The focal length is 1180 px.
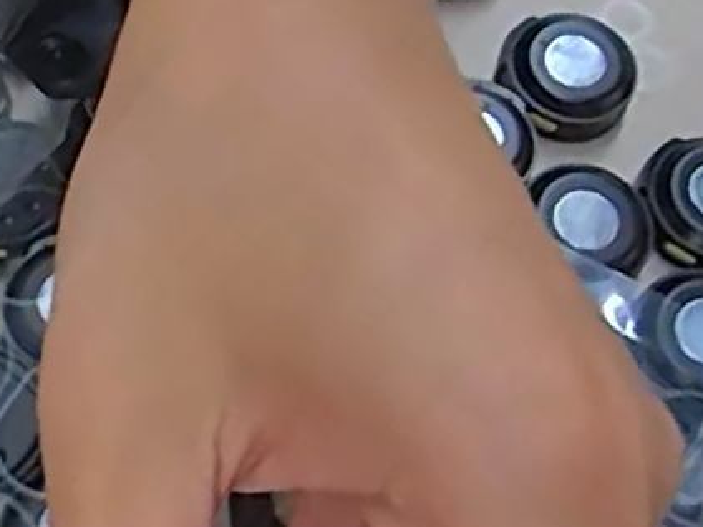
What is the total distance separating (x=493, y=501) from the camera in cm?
10.9

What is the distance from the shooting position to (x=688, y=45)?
295mm

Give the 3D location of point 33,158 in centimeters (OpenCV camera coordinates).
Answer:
(-6.9, -2.3, 25.0)

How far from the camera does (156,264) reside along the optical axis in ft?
0.420

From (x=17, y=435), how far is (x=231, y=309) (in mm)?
120

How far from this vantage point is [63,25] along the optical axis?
21.1 cm

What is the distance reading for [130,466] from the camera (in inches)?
5.13

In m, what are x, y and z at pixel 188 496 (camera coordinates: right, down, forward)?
(-0.018, 0.025, 0.131)

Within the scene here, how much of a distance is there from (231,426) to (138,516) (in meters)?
0.014

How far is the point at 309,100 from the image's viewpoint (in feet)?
0.442

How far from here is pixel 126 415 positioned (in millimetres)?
130

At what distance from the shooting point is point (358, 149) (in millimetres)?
130

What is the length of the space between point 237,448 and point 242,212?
0.026 meters

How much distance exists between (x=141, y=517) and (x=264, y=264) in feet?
0.104

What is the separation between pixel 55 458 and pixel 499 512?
0.176ft

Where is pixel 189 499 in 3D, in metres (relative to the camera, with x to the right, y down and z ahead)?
(-0.018, 0.026, 0.132)

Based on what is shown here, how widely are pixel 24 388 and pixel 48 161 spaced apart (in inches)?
1.98

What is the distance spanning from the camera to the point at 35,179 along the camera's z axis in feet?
0.818
